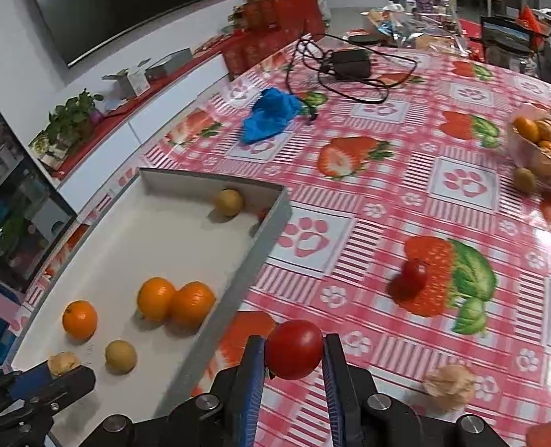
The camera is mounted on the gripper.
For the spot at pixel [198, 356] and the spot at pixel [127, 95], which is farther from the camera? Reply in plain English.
The spot at pixel [127, 95], I'd say.
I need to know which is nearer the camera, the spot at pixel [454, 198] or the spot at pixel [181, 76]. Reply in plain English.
The spot at pixel [454, 198] is closest.
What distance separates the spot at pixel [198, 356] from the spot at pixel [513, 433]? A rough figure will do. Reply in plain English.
~22cm
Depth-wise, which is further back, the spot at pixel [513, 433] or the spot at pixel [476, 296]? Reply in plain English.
That would be the spot at pixel [476, 296].
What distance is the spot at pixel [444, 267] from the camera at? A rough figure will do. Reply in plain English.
It's 21cm away.
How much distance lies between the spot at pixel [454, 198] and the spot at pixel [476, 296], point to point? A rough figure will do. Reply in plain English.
Just about 11cm.
